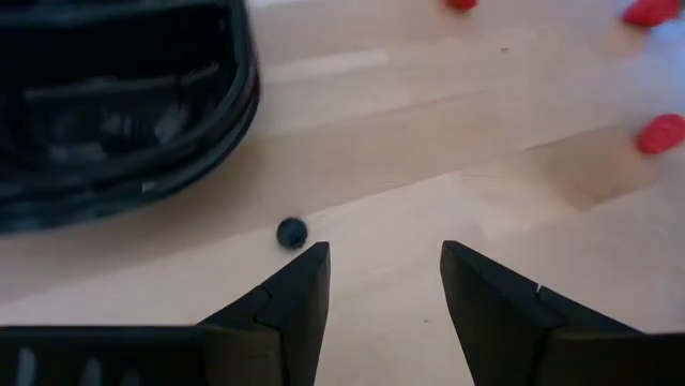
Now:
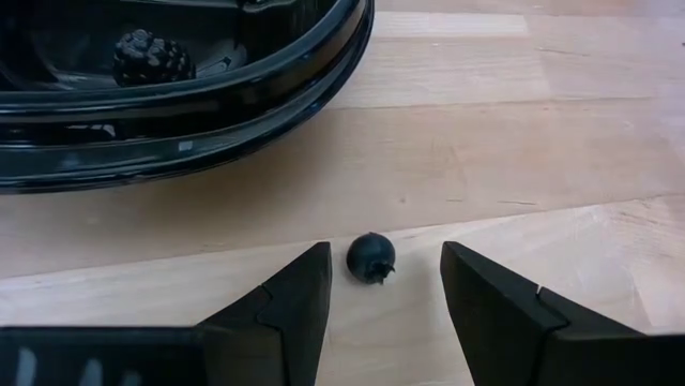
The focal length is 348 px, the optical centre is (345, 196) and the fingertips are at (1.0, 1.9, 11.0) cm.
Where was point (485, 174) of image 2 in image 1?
[367, 165]
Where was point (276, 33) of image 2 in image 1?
[208, 92]
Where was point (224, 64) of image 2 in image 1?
[173, 119]
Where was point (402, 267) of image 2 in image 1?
[316, 236]
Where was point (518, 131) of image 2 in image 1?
[389, 131]
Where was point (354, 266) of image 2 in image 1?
[282, 240]
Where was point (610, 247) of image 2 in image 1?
[459, 198]
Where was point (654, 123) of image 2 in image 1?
[487, 108]
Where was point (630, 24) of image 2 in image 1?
[464, 41]
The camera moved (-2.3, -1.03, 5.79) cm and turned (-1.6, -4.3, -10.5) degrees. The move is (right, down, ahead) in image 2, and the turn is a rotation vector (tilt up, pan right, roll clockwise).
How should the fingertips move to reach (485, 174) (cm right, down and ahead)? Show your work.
Same point in image 1: (367, 165)
Lens distortion: small
With the camera's turn undone = (367, 165) rotated by (1.6, 4.3, 10.5) degrees = (400, 162)
Disparity in x = 400 − 485 = -85 px
Pixels from centre = 400 − 345 = 55 px
Depth = (focal length × move right − pixels from centre × move ahead) / disparity = (348 × (-2.3) − 55 × 5.79) / (-85) = (-800.4 − 318.45) / (-85) = -1118.85 / (-85) = 13.2 cm
Right of the camera = (x − centre x) × depth / focal length = (485 − 345) × 13.2 / 348 = 5.3 cm
Down from the camera = (y − centre y) × depth / focal length = (174 − 196) × 13.2 / 348 = -0.8 cm
From the fingertips = (right, down, depth) − fingertips = (5.3, -0.8, 13.2) − (1.0, 1.9, 11.0) = (4.3, -2.7, 2.2) cm
Between the fingers? no
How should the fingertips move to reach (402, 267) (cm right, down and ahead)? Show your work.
Same point in image 1: (316, 236)
Lens distortion: small
With the camera's turn undone = (316, 236) rotated by (1.6, 4.3, 10.5) degrees = (336, 223)
Disparity in x = 336 − 402 = -66 px
Pixels from centre = 336 − 345 = -9 px
Depth = (focal length × move right − pixels from centre × move ahead) / disparity = (348 × (-2.3) − (-9) × 5.79) / (-66) = (-800.4 − (-52.11)) / (-66) = -748.29 / (-66) = 11.3 cm
Right of the camera = (x − centre x) × depth / focal length = (402 − 345) × 11.3 / 348 = 1.9 cm
Down from the camera = (y − centre y) × depth / focal length = (267 − 196) × 11.3 / 348 = 2.3 cm
From the fingertips = (right, down, depth) − fingertips = (1.9, 2.3, 11.3) − (1.0, 1.9, 11.0) = (0.9, 0.4, 0.3) cm
Between the fingers? yes
